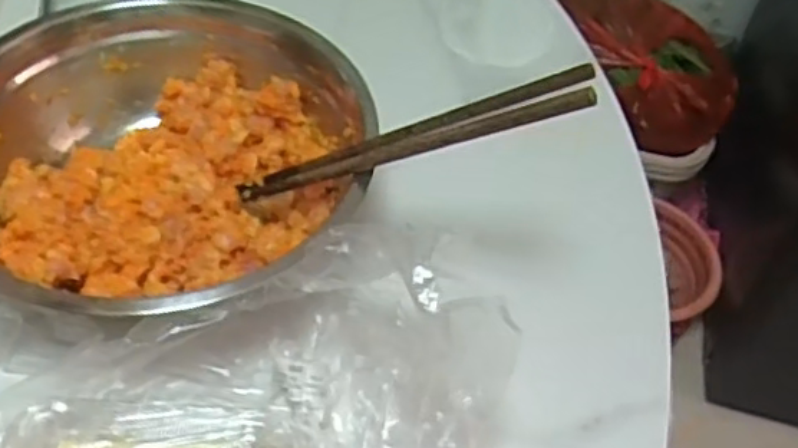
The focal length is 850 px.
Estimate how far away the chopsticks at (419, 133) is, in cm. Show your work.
Edge pixels: (240, 196), (593, 78)
Real size ~ 18.7 cm
Size in the image = sqrt((593 - 240)**2 + (196 - 78)**2) = 372 px
Distance from the camera = focal length * real size / size in the image = 850 * 18.7 / 372 = 42.7 cm
